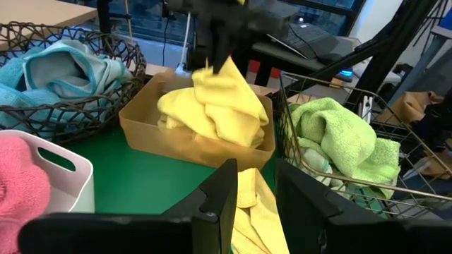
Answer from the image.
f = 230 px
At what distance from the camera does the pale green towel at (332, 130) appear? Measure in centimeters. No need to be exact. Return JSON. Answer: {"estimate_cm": 31}
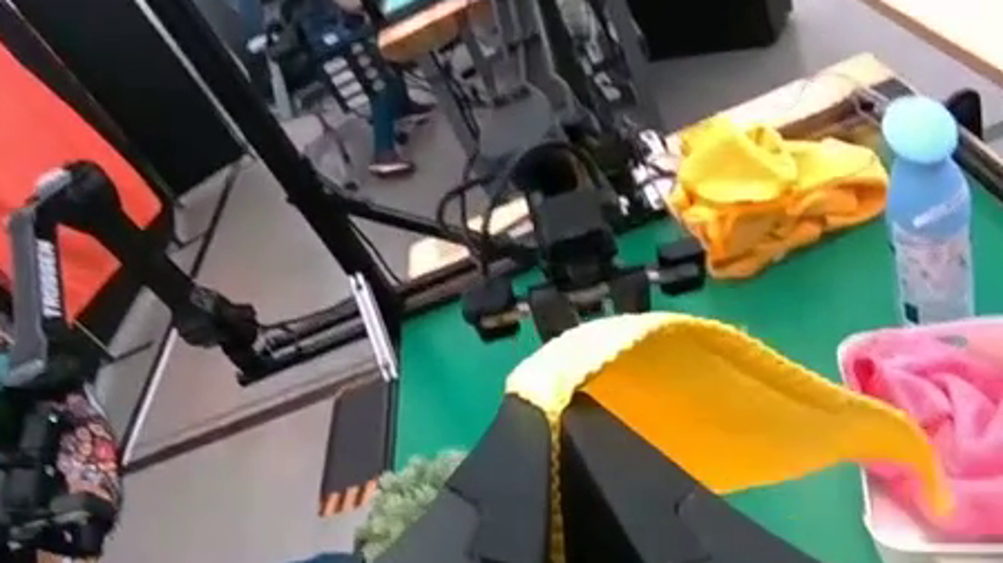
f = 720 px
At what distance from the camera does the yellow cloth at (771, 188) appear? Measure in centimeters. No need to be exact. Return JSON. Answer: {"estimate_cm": 76}
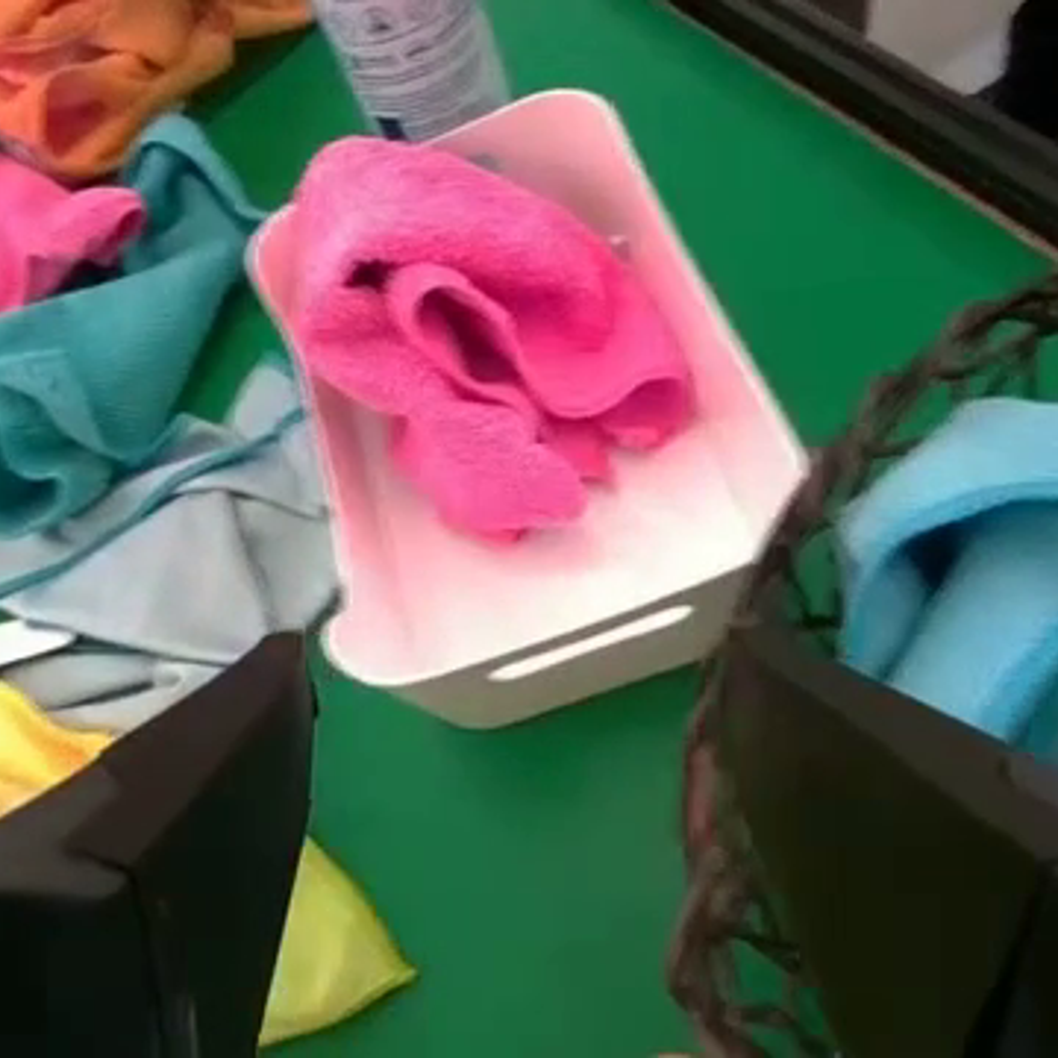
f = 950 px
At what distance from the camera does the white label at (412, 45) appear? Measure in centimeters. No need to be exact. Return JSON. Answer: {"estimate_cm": 34}
